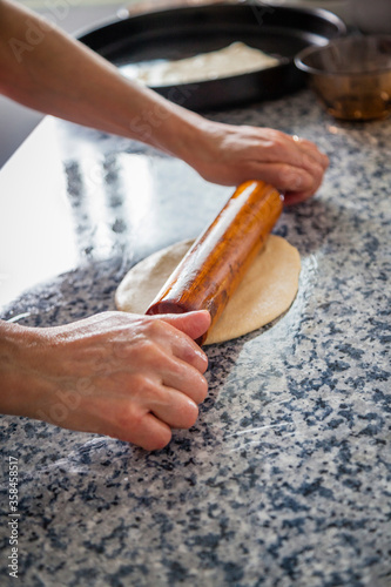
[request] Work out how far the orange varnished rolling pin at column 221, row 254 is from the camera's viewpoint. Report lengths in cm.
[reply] The orange varnished rolling pin at column 221, row 254 sits about 90.5 centimetres away.
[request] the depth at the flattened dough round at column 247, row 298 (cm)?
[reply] Maybe 94.0 centimetres.
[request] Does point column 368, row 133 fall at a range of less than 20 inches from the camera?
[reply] no
